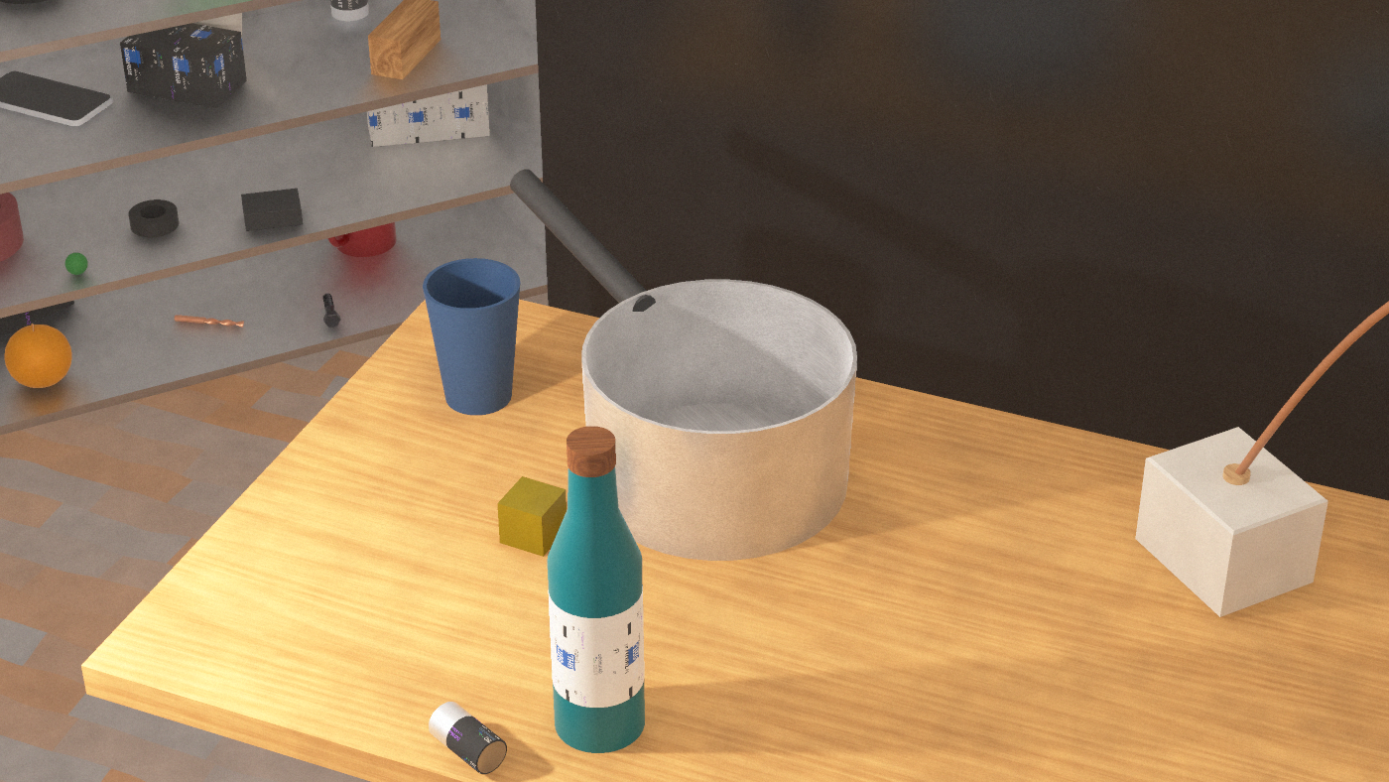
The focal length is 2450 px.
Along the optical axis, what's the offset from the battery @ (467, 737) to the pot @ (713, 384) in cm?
The depth of the pot @ (713, 384) minus the depth of the battery @ (467, 737) comes out to 33 cm.
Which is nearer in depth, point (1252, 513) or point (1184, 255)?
In the comparison between point (1252, 513) and point (1184, 255), the closer to the camera is point (1252, 513).
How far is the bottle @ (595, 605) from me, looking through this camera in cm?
The distance between the lens and the bottle @ (595, 605) is 153 cm.
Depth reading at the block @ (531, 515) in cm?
The block @ (531, 515) has a depth from the camera of 175 cm.
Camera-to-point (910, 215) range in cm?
The depth of point (910, 215) is 211 cm.
